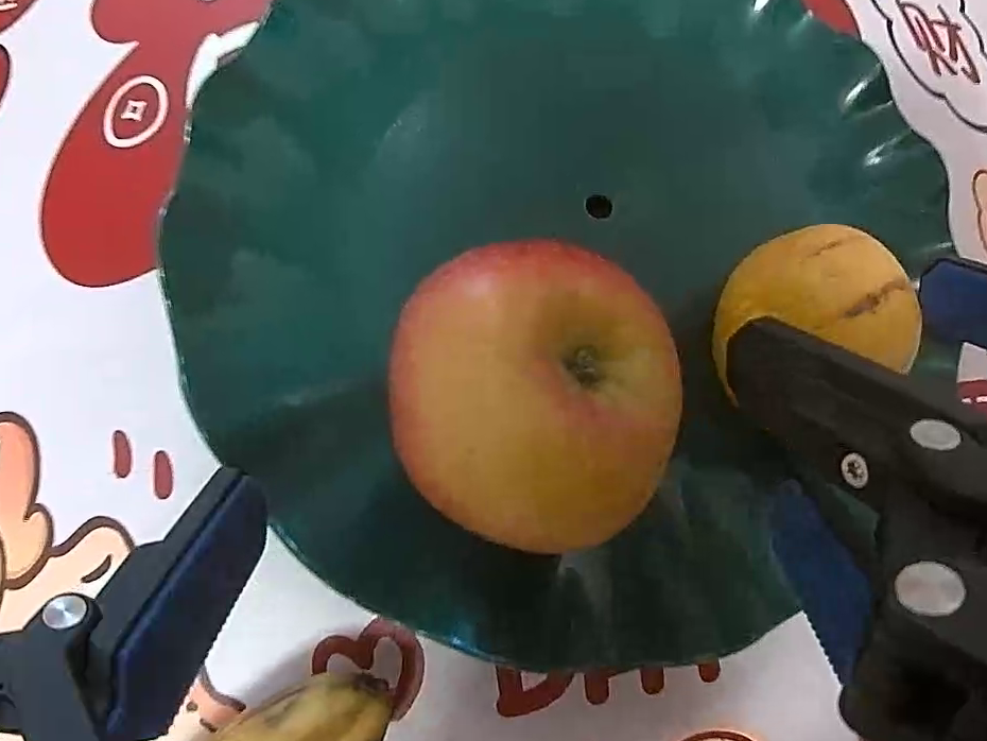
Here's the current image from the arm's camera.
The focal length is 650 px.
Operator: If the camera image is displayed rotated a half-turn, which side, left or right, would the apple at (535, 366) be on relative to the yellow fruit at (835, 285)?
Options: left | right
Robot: right
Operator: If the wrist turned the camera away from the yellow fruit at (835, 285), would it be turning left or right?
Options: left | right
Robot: left
